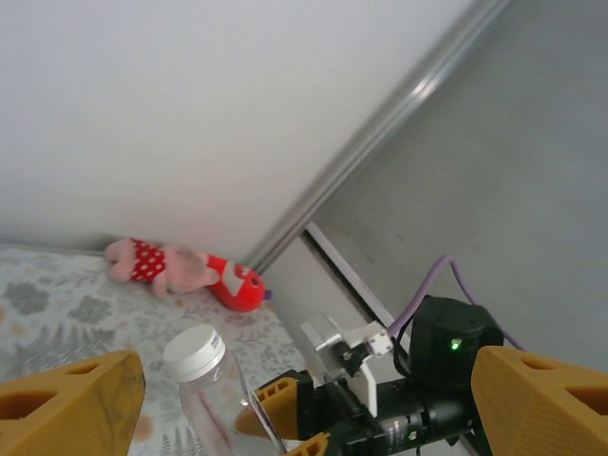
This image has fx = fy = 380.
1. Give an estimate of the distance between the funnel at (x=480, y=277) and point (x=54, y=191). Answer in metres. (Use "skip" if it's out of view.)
skip
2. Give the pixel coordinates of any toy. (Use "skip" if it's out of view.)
(x=180, y=271)
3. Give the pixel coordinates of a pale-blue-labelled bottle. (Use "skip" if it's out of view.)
skip
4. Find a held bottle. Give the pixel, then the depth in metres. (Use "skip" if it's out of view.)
(x=204, y=380), 0.251 m
